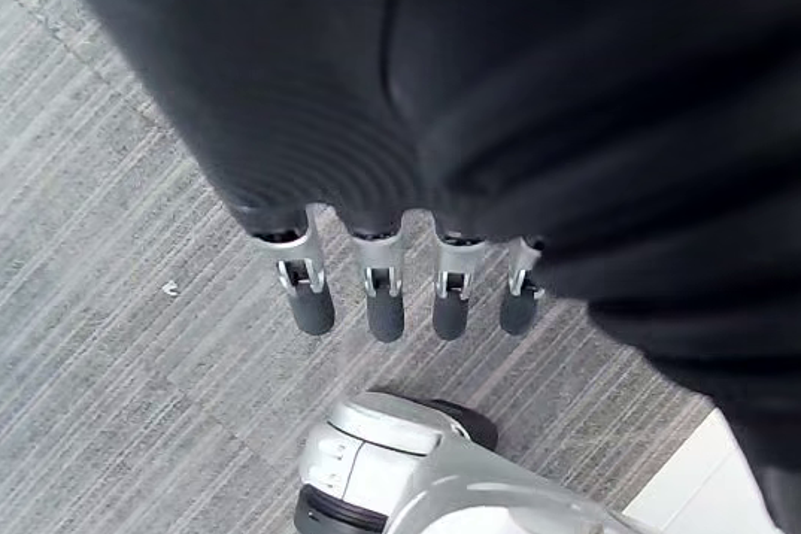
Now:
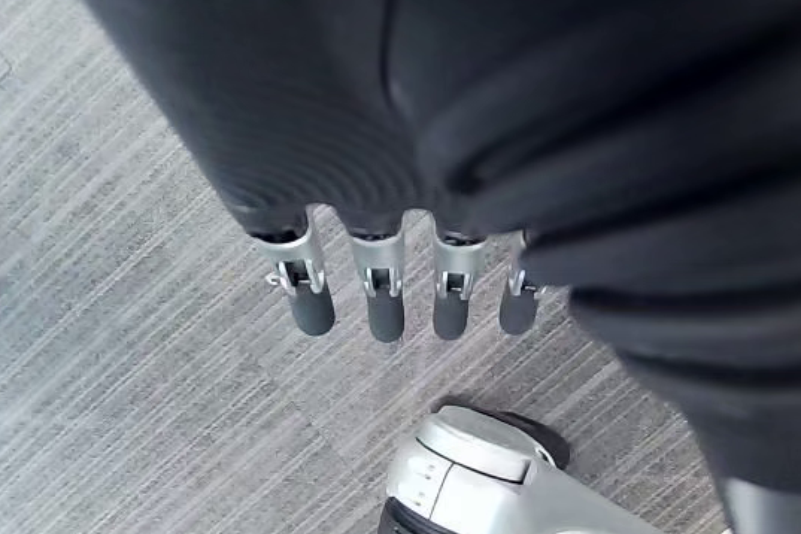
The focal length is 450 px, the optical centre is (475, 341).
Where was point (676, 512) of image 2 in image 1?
[604, 470]
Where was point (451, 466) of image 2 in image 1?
[361, 444]
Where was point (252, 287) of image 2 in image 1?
[150, 300]
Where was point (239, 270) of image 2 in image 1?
[132, 284]
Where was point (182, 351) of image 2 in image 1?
[80, 377]
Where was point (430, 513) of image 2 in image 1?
[343, 494]
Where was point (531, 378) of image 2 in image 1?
[454, 360]
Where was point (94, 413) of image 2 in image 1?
out of view
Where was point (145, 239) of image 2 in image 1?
[23, 262]
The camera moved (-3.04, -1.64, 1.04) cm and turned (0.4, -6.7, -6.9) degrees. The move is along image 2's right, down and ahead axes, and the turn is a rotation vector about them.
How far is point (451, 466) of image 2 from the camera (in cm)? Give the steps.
In image 1: (361, 444)
Lens distortion: small
Without the rotation = (361, 444) rotated by (-0.4, 6.7, 6.9) degrees = (404, 434)
Shift in x = 404 - 451 = -47 px
Pixels from centre = 404 - 475 = -71 px
Depth = (focal length × move right - pixels from centre × move ahead) / shift = (450 × (-3.04) - (-71) × 1.04) / (-47) = (-1368 - (-73.84)) / (-47) = -1294.16 / (-47) = 27.5 cm
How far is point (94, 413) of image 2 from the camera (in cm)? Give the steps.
In image 1: out of view, so can't triangulate
Depth ≈ 53.8 cm
